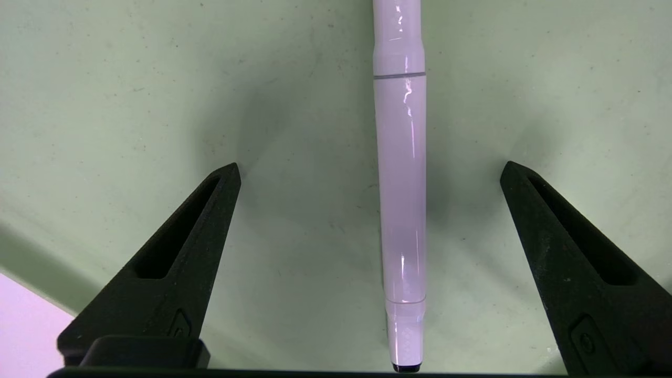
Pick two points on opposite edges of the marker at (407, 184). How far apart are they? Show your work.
Physical size ≈ 1.5 cm
Endpoints: (379, 186), (426, 184)
Apparent size = √((426 - 379)² + (186 - 184)²) = 47 px
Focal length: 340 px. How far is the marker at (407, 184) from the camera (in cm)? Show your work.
Depth = focal length × physical size / apparent size = 340 × 1.5 / 47 = 10.9 cm
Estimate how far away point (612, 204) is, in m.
0.122
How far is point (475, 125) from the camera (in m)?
0.115
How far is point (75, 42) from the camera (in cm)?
11.1
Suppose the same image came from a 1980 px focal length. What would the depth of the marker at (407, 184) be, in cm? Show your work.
Depth = focal length × physical size / apparent size = 1980 × 1.5 / 47 = 63.2 cm
